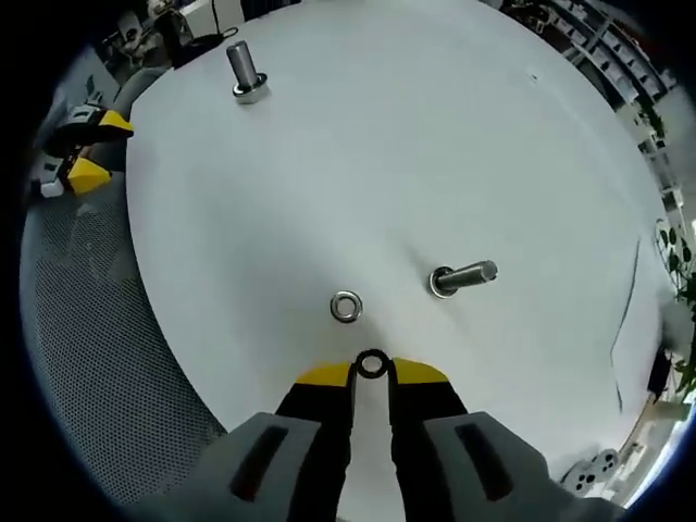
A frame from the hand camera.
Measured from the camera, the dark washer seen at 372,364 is 0.130 meters away.
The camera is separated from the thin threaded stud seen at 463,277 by 0.102 meters.
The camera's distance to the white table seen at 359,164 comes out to 0.158 meters.
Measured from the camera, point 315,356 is 0.134 meters away.
